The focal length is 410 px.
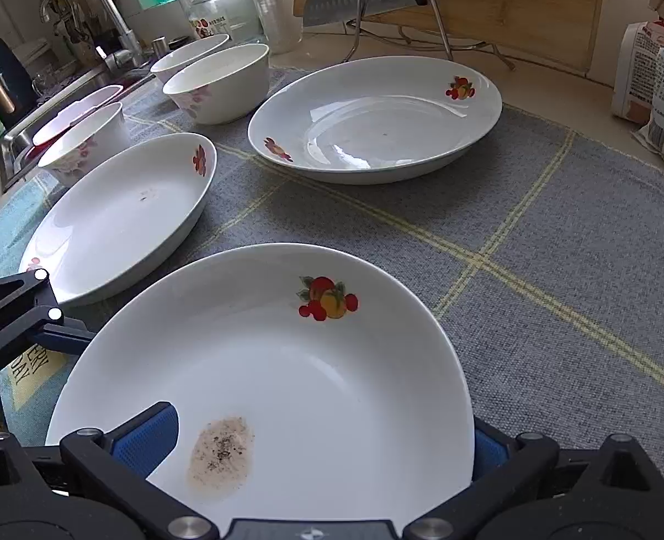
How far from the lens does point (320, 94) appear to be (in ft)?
1.09

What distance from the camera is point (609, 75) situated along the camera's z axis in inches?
11.83

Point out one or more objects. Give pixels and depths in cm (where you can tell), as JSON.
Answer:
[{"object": "sink", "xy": [16, 155]}, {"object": "grey cloth", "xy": [573, 277], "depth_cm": 18.0}]

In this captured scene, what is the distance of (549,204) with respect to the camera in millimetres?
217

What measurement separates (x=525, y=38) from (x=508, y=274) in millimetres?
201

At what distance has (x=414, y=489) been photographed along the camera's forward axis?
0.11 metres

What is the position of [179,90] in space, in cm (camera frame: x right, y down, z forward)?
(-15.3, -18.9, 37.6)

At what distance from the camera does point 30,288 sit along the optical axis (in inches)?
6.92

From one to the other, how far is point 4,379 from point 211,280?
198 mm

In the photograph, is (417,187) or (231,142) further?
(231,142)

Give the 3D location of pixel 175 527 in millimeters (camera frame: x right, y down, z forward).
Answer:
(-23, 38, 50)

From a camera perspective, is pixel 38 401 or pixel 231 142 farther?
pixel 231 142

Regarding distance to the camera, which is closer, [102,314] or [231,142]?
[102,314]

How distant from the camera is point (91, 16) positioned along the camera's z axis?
0.94m

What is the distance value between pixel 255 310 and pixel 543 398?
13.5 cm

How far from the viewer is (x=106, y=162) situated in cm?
32.6

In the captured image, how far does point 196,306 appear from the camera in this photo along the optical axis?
0.19 m

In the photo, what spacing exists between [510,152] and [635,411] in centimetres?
18.6
